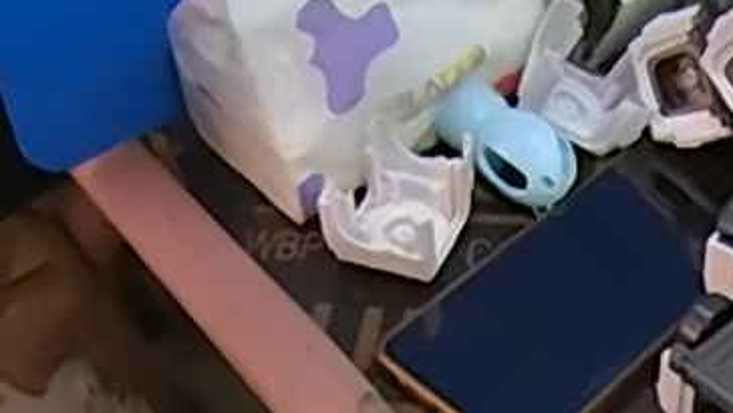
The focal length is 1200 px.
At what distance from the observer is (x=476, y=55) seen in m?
0.507

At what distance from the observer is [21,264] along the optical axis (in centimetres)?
110.0

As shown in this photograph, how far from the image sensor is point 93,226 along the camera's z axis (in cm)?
111.0

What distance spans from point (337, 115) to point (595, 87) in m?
0.132

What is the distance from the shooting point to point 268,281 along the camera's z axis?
48.8 cm

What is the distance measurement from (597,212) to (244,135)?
206 millimetres

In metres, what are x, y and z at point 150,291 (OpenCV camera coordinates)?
(-0.223, 0.087, 1.249)

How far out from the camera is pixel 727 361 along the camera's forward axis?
38.0 cm

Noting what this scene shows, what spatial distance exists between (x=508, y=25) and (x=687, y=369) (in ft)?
0.673

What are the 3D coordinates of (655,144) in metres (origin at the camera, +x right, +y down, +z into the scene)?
(0.123, -0.027, 0.504)

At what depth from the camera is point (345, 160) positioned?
0.482m

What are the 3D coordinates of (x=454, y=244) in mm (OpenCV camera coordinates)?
(36, 15, 483)

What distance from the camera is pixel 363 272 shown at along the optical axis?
1.562 feet

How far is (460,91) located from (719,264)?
0.477 ft

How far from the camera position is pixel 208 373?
4.527 feet

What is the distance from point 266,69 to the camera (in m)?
0.464
